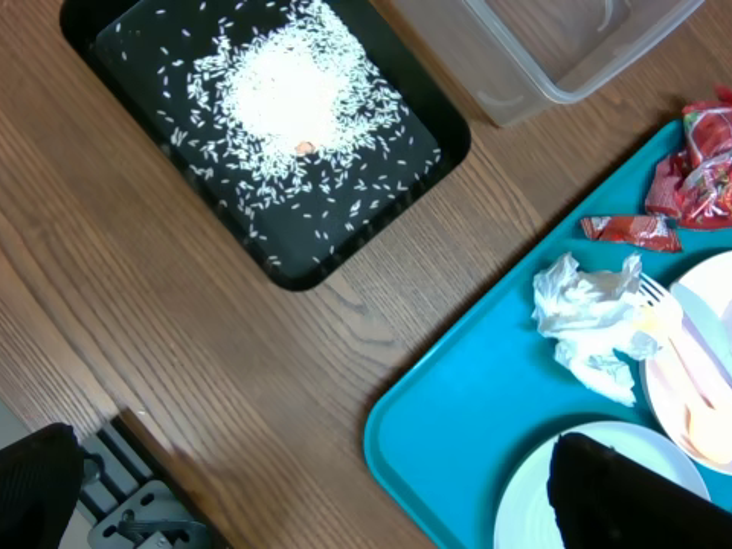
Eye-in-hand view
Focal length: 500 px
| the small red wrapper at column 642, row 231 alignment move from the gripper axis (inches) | 10 right / 3 down |
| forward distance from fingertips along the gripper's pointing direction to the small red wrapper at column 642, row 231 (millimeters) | 298 |
